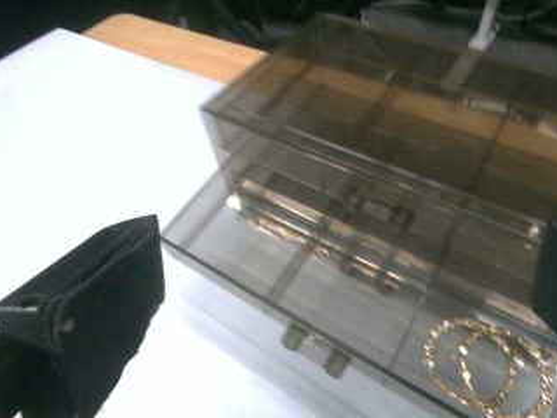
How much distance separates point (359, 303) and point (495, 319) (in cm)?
8.1

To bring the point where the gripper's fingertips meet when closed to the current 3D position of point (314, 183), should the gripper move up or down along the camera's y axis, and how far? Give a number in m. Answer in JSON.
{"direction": "up", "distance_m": 0.021}

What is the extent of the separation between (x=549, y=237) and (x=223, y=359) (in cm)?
20.4

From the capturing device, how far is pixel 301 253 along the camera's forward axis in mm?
276

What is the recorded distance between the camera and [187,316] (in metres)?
0.260

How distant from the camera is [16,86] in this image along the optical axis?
46.1cm

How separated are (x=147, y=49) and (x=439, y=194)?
0.462m

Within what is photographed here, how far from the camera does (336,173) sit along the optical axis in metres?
0.194

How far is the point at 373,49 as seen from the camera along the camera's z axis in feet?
0.892

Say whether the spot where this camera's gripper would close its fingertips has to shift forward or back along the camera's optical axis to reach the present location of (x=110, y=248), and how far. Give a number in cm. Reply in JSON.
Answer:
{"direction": "back", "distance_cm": 4.0}

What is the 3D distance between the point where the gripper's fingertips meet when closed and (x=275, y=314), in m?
0.100

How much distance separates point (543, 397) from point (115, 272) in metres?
0.208

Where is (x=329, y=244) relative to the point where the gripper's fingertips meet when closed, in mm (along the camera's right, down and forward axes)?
(17, 17, 140)

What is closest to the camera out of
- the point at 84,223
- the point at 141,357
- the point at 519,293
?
the point at 519,293

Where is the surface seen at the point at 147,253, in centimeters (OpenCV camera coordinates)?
(-2.6, 0.9, 7.9)

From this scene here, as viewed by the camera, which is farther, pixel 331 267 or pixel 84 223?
pixel 84 223

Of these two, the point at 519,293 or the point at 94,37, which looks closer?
the point at 519,293

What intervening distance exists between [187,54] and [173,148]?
0.186 m

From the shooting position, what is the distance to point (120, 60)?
1.533 feet

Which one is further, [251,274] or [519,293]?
[251,274]

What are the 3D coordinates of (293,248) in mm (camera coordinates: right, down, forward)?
(11, 29, 279)

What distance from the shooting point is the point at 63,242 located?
31.2cm

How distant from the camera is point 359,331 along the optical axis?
0.236 meters

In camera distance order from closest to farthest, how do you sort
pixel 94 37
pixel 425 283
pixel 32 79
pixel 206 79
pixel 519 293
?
pixel 519 293 → pixel 425 283 → pixel 206 79 → pixel 32 79 → pixel 94 37

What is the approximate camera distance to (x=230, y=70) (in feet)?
1.482

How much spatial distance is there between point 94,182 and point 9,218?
0.237 ft

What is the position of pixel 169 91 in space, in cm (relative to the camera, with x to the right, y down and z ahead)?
(-11.6, -12.7, 41.7)
